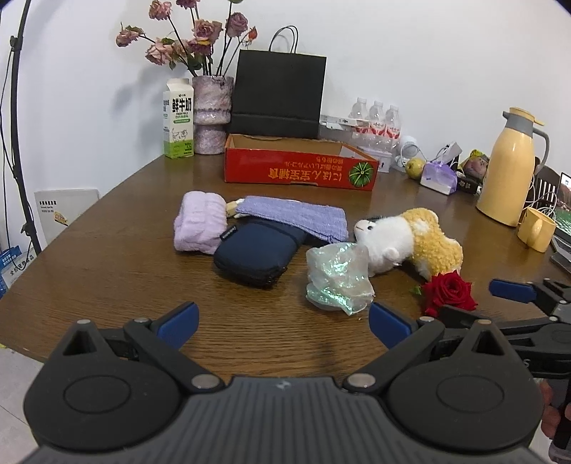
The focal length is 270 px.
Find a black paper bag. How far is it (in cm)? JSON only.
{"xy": [278, 91], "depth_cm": 67.7}
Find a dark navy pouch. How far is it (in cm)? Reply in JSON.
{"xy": [254, 253], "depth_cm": 25.3}
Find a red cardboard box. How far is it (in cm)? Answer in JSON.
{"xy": [254, 160], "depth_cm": 50.1}
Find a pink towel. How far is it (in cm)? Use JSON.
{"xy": [201, 220], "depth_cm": 28.1}
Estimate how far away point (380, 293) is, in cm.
26.1
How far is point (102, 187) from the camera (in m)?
0.869
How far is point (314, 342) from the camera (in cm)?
20.1
